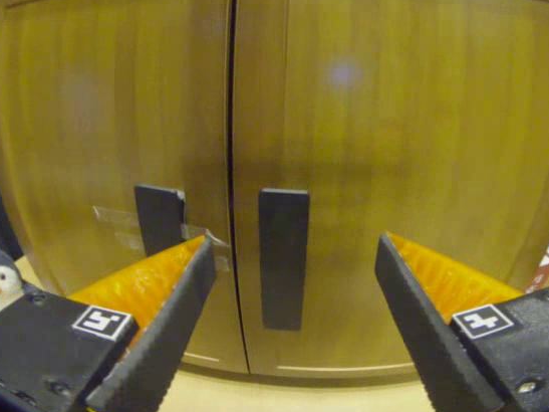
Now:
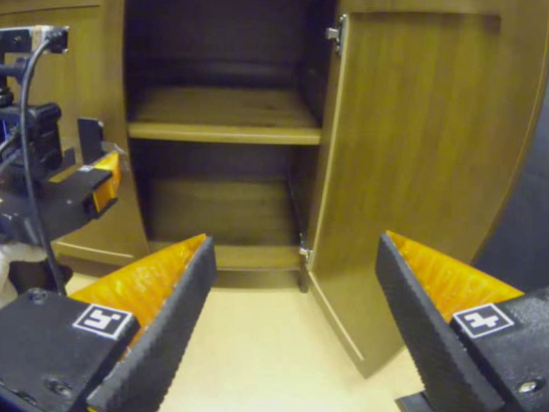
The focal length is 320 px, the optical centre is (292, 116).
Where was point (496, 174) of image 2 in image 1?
moved
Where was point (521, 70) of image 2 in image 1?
moved
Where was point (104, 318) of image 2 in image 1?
on the gripper
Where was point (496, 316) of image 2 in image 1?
on the gripper
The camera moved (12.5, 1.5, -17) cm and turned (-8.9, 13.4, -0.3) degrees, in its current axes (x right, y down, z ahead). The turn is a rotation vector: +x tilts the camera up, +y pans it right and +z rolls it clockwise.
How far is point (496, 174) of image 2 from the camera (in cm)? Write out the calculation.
Match in image 1: it moved, so can't triangulate
Estimated depth ≈ 16.0 cm
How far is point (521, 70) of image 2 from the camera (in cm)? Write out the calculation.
Match in image 1: it moved, so can't triangulate
Estimated depth ≈ 14.4 cm
